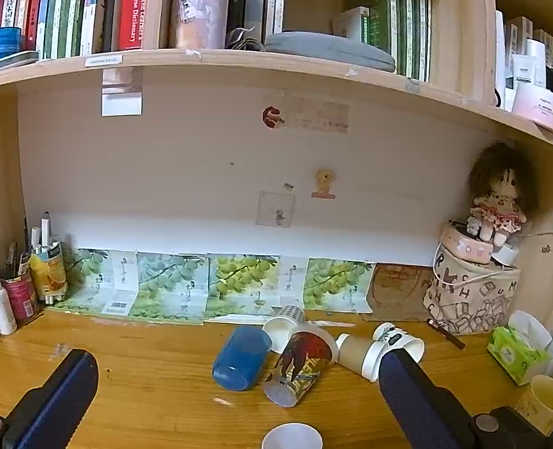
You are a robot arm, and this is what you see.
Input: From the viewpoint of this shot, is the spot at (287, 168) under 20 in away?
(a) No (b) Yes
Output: (a) No
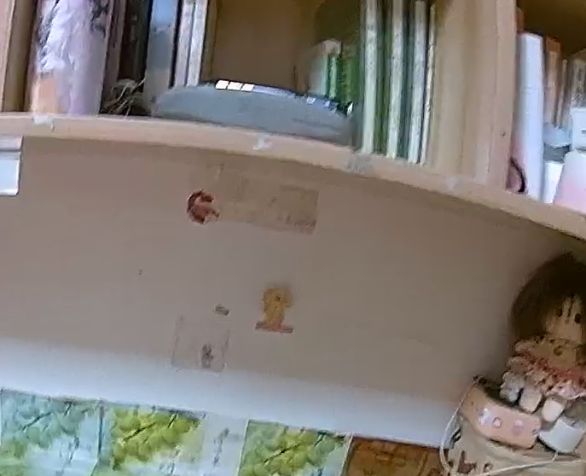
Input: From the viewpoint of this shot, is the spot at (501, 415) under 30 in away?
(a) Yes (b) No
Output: (a) Yes
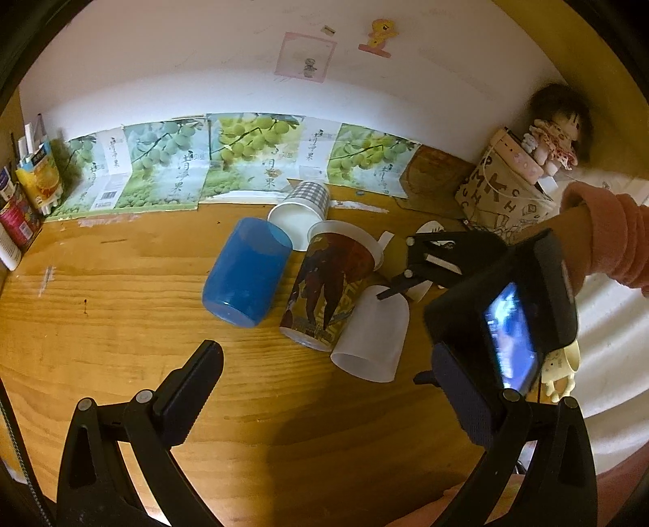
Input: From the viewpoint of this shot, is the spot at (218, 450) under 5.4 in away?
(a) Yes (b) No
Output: (b) No
